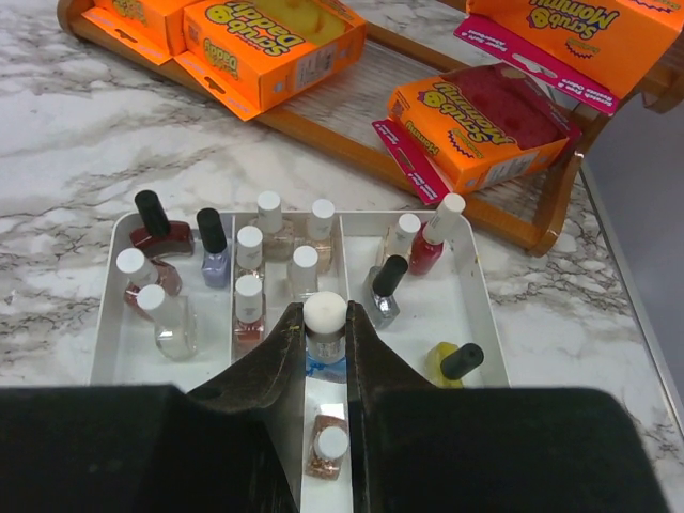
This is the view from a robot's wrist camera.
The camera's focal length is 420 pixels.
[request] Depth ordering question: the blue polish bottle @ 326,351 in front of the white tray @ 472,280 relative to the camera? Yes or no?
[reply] yes
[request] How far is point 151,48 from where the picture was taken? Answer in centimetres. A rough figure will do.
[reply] 38 centimetres
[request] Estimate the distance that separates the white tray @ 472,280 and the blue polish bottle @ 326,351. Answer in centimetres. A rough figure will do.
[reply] 21 centimetres
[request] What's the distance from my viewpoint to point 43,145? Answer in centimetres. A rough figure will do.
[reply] 35 centimetres
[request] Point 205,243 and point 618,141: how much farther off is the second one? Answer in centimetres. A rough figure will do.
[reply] 17 centimetres
